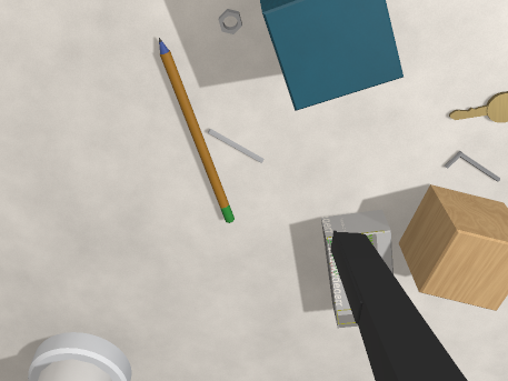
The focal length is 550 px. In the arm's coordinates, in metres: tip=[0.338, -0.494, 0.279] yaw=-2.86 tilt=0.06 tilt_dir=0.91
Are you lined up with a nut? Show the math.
Nut: at (233, 28)
Where the gripper would land: (199, 14)
Error right in the picture ≈ 0.022 m
Error up in the picture ≈ -0.006 m
Picture right, in the arm's axes = (cos(yaw), sin(yaw)) = (cos(-2.86), sin(-2.86)) = (-0.961, -0.278)
Picture up, in the arm's axes = (-sin(yaw), cos(yaw)) = (0.278, -0.961)
Move = error right · picture right + error up · picture up = 0.022 · (-0.961, -0.278) + (-0.006) · (0.278, -0.961) = (-0.023, 0.000) m
Target = tip + move = (0.338, -0.494) + (-0.023, 0.000) = (0.315, -0.494) m
Distance to move = √((-0.023)² + 0.000²) = 0.023 m
Lined up (within 0.02 m)? 0.023 ≥ 0.02, so no
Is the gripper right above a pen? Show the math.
Pen: at (195, 131)
Where the gripper would land: (199, 14)
Error right in the picture ≈ 0.000 m
Error up in the picture ≈ -0.077 m
Picture right, in the arm's axes = (cos(yaw), sin(yaw)) = (cos(-2.86), sin(-2.86)) = (-0.961, -0.278)
Picture up, in the arm's axes = (-sin(yaw), cos(yaw)) = (0.278, -0.961)
Move = error right · picture right + error up · picture up = 0.000 · (-0.961, -0.278) + (-0.077) · (0.278, -0.961) = (-0.021, 0.074) m
Target = tip + move = (0.338, -0.494) + (-0.021, 0.074) = (0.317, -0.420) m
Distance to move = √((-0.021)² + 0.074²) = 0.077 m
Lined up (within 0.02 m)? 0.077 ≥ 0.02, so no
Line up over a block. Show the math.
Block: at (331, 30)
Where the gripper would land: (199, 14)
Error right in the picture ≈ 0.070 m
Error up in the picture ≈ 0.010 m (measured in the arm's xy plane; from this camera angle, the point appears below the landing spot)
Picture right, in the arm's axes = (cos(yaw), sin(yaw)) = (cos(-2.86), sin(-2.86)) = (-0.961, -0.278)
Picture up, in the arm's axes = (-sin(yaw), cos(yaw)) = (0.278, -0.961)
Move = error right · picture right + error up · picture up = 0.070 · (-0.961, -0.278) + 0.010 · (0.278, -0.961) = (-0.064, -0.029) m
Target = tip + move = (0.338, -0.494) + (-0.064, -0.029) = (0.274, -0.523) m
Distance to move = √((-0.064)² + (-0.029)²) = 0.070 m
Lined up already (within 0.02 m)? 0.070 ≥ 0.02, so no
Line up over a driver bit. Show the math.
Driver bit: at (236, 146)
Where the gripper would land: (199, 14)
Error right in the picture ≈ 0.027 m
Error up in the picture ≈ -0.089 m
Picture right, in the arm's axes = (cos(yaw), sin(yaw)) = (cos(-2.86), sin(-2.86)) = (-0.961, -0.278)
Picture up, in the arm's axes = (-sin(yaw), cos(yaw)) = (0.278, -0.961)
Move = error right · picture right + error up · picture up = 0.027 · (-0.961, -0.278) + (-0.089) · (0.278, -0.961) = (-0.051, 0.078) m
Target = tip + move = (0.338, -0.494) + (-0.051, 0.078) = (0.287, -0.416) m
Distance to move = √((-0.051)² + 0.078²) = 0.093 m
Lined up already (within 0.02 m)? 0.093 ≥ 0.02, so no
